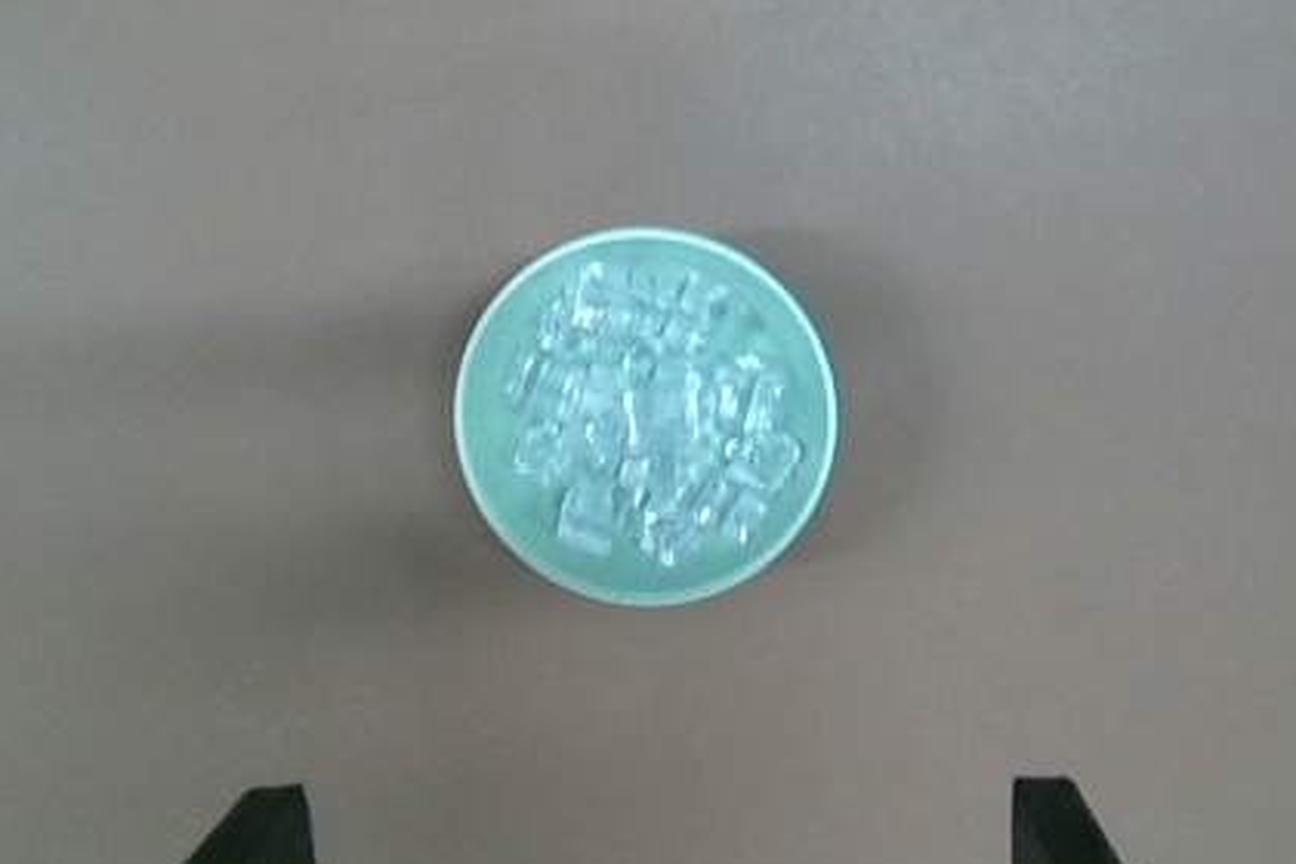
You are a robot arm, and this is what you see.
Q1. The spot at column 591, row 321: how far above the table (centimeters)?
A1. It's 2.4 cm up.

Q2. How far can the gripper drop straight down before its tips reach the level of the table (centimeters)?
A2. The tips are 31.3 cm up.

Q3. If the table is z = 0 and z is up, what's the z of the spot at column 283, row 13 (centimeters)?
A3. Its height is 0.0 cm.

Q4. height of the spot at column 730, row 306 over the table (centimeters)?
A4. Its height is 1.8 cm.

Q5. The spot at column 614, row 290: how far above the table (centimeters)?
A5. Its height is 2.4 cm.

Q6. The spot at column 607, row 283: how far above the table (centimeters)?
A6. It's 2.4 cm up.

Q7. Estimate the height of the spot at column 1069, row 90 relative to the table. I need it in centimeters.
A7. Its height is 0.0 cm.

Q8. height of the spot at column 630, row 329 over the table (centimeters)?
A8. Its height is 2.3 cm.

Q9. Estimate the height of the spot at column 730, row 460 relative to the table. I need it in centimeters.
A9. Its height is 2.9 cm.

